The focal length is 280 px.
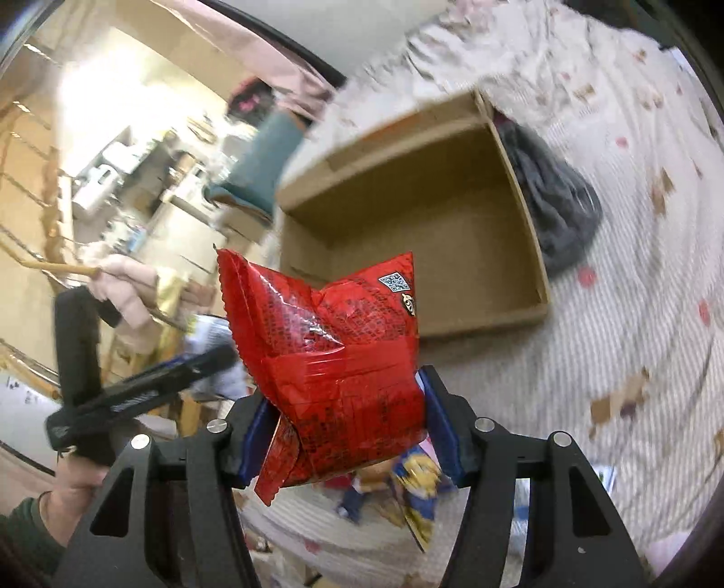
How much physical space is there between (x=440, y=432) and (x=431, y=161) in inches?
10.97

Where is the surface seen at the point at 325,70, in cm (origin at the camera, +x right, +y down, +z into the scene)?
(-11.8, -106.3, 95.7)

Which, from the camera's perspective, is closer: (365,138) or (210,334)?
(210,334)

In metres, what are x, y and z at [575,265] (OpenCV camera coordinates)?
(0.221, -0.035, 0.207)

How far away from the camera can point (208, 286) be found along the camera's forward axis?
2.314 meters

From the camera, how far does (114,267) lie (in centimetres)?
104.0

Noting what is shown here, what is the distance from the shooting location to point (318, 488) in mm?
273

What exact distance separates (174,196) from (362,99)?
235.2cm

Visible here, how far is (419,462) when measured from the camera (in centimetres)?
13.9

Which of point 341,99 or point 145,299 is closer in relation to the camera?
point 341,99

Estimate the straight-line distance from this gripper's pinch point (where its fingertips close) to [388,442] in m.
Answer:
0.041

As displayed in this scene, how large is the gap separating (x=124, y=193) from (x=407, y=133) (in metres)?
3.138

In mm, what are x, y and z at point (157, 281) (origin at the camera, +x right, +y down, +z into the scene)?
(-1041, -104, 1244)

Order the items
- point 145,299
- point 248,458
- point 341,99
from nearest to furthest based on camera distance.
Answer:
point 248,458 → point 341,99 → point 145,299

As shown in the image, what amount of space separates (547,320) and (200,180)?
10.566ft

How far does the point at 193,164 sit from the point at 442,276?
3.230 metres

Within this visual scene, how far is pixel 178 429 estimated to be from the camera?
55.83 inches

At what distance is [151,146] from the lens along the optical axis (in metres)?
2.146

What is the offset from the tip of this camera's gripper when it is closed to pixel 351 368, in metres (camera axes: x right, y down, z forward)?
(-0.001, -0.014, -0.038)

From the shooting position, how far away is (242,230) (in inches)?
42.55

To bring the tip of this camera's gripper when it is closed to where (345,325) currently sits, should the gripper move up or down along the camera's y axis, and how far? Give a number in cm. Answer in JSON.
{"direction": "up", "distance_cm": 2.8}

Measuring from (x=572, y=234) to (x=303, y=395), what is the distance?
28.5cm

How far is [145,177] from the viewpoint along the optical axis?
2.225 m

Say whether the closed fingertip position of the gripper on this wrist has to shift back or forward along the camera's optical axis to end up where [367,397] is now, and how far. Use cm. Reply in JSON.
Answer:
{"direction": "back", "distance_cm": 3.9}

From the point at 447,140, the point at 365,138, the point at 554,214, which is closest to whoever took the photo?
the point at 554,214

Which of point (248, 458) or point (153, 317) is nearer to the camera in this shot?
point (248, 458)

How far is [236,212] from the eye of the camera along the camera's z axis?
37.32 inches
